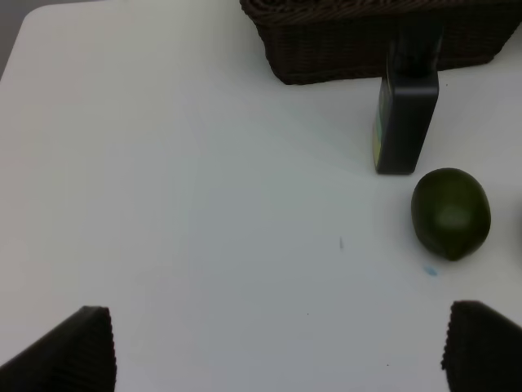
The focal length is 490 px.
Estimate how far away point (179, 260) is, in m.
0.41
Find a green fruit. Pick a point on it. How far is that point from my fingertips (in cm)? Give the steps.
Where the fingertips would meet: pixel (279, 319), depth ≈ 12.4 cm
Green fruit: pixel (450, 206), depth ≈ 37.1 cm
Forward = object depth - fingertip depth = 37.1 - 12.4 = 24.7 cm
Right of the fingertips ≈ 13.4 cm
Down from the fingertips ≈ -2.5 cm
Total distance = √(forward² + right² + down²) = √(24.7² + 13.4² + (-2.5)²) = 28.2 cm
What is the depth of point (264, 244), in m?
0.41
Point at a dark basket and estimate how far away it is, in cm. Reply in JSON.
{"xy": [318, 40], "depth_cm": 46.0}
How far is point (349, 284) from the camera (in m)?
0.39
